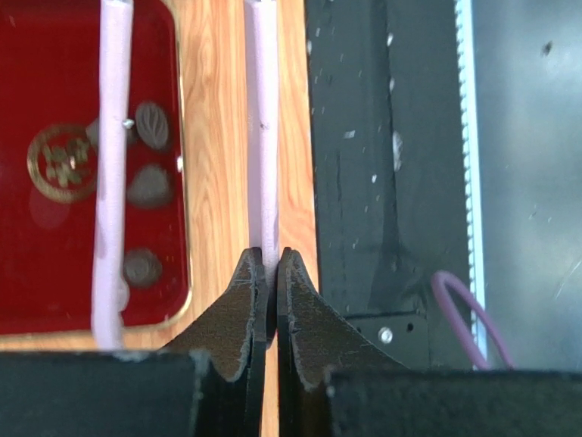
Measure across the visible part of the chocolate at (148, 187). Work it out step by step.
True size ≈ 2.9 cm
Edge pixels: (143, 168), (153, 207)
Size in pixels = √((153 - 143)² + (207 - 168)²) = 40 px
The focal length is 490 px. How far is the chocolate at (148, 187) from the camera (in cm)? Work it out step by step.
Distance from the camera = focal length × true size / size in pixels = 490 × 2.9 / 40 = 35.5 cm
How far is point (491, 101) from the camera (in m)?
0.38
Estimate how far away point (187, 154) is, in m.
0.36
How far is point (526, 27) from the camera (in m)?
0.38
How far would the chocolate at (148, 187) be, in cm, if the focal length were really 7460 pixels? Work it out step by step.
Distance from the camera = focal length × true size / size in pixels = 7460 × 2.9 / 40 = 540.9 cm
